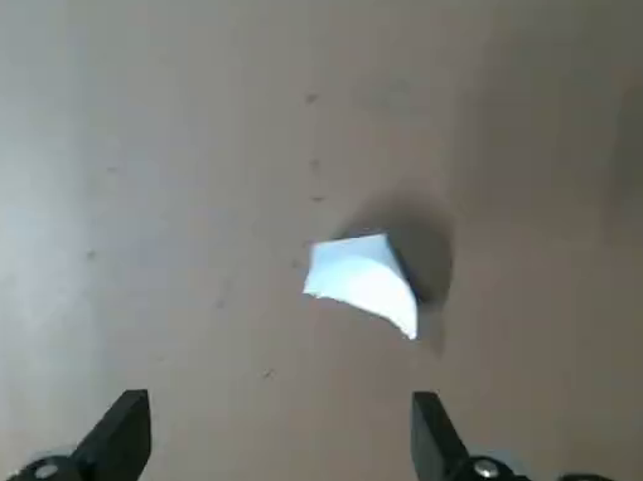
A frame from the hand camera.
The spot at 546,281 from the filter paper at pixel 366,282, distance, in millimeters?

109

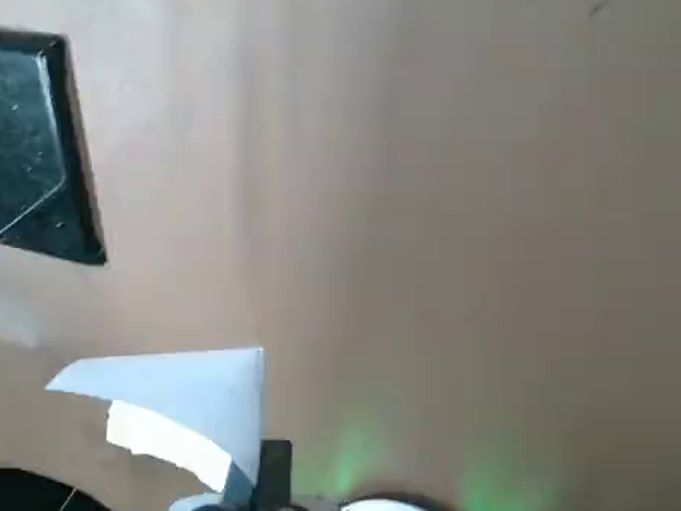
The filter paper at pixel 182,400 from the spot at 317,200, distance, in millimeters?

308

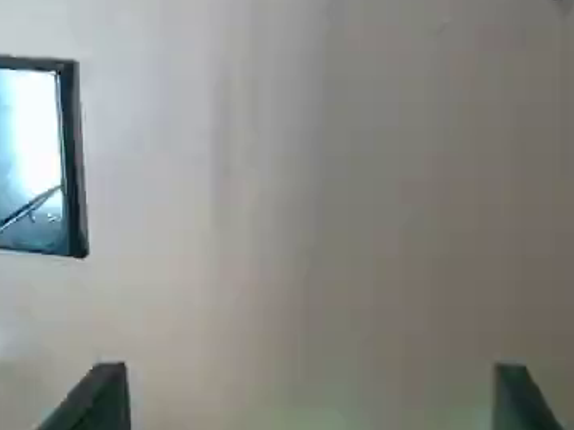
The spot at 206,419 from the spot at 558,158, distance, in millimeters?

485

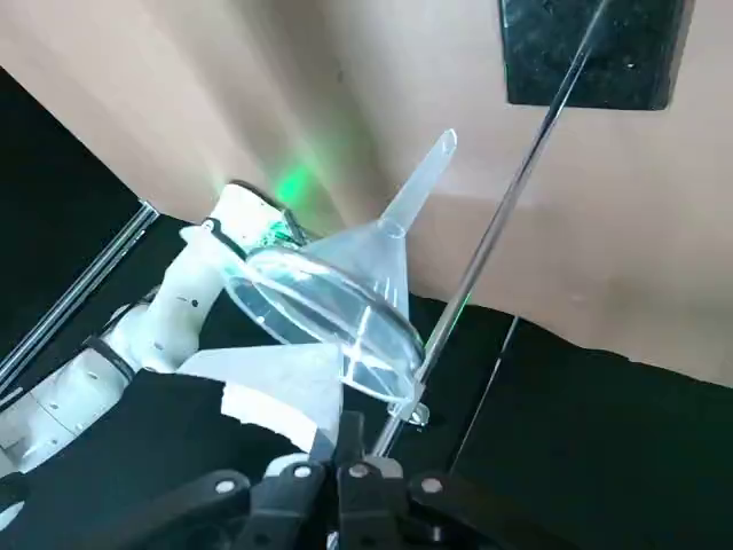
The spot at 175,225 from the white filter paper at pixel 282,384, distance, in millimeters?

1386

